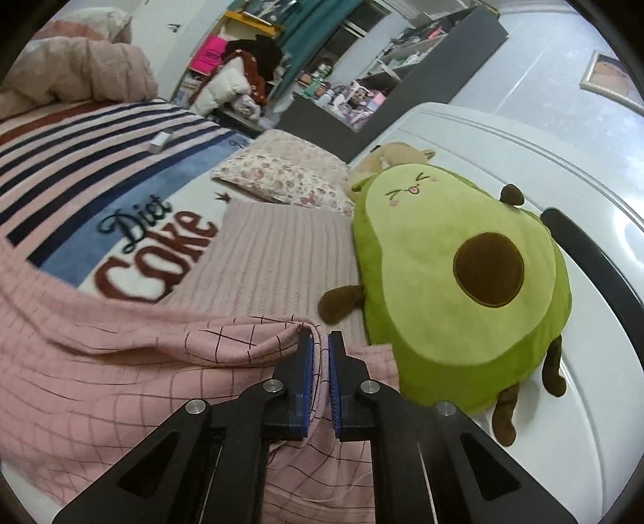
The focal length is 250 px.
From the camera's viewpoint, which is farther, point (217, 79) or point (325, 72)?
point (325, 72)

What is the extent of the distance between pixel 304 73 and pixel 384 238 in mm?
2622

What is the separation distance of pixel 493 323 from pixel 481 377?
0.180ft

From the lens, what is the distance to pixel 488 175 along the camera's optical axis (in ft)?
1.426

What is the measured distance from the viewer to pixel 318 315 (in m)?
0.257

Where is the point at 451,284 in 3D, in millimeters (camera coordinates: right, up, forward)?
(138, -10, 226)

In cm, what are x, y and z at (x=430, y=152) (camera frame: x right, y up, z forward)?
(34.4, 36.8, 62.4)

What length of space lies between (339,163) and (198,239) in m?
0.815

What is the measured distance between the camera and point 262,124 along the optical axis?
1460mm

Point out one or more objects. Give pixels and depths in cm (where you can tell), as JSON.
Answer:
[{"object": "avocado plush", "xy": [463, 290], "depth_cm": 21.9}, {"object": "white headboard", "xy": [503, 141], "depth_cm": 42.8}, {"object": "pants", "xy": [101, 371]}]

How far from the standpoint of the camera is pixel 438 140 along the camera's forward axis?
2.117 feet

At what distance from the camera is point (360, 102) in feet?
4.815

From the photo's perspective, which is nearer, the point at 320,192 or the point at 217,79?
the point at 320,192

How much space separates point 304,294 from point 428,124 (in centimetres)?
86.1

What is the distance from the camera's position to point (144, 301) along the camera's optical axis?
0.227 m

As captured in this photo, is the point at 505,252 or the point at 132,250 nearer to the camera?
the point at 505,252

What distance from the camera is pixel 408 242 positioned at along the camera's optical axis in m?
0.269

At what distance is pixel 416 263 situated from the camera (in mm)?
254
